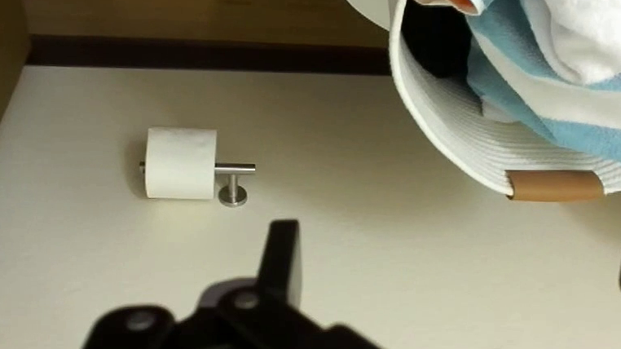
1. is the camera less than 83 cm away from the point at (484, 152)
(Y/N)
Y
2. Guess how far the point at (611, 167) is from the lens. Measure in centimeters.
68.6 cm.
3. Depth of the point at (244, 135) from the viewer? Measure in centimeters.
Around 119.9 cm.
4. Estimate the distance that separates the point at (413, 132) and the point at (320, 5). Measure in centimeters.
38.3 cm or so.
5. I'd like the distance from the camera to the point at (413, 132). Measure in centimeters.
I'd say 126.4 cm.
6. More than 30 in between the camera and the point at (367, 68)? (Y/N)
Y
